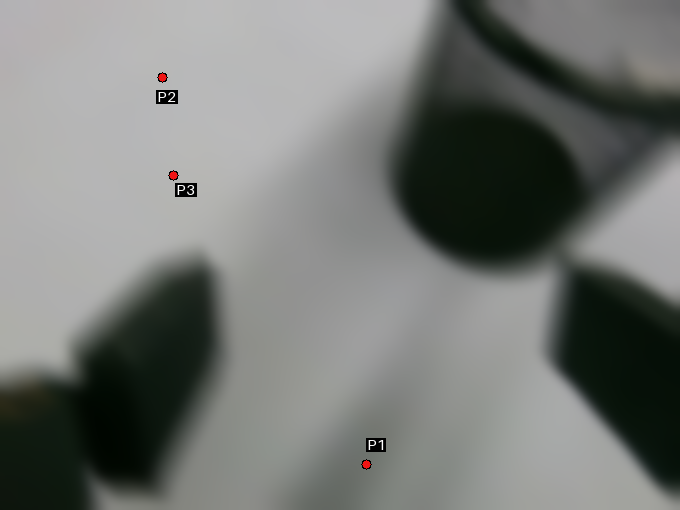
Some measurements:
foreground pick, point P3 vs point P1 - Point P1.
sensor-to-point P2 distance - 0.222 m.
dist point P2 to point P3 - 0.058 m.
